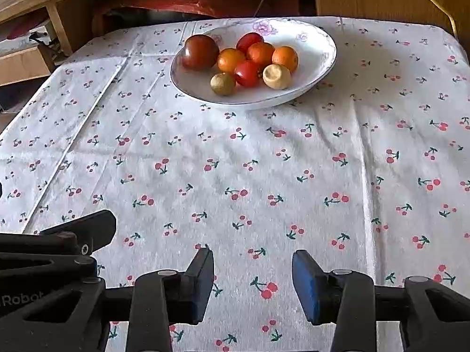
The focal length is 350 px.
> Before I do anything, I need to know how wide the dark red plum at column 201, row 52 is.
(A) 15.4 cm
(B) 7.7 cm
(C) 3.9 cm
C
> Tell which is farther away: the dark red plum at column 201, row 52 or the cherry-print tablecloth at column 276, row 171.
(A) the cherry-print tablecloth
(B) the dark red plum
B
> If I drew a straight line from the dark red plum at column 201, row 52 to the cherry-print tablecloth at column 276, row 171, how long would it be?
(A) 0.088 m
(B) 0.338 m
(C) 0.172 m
C
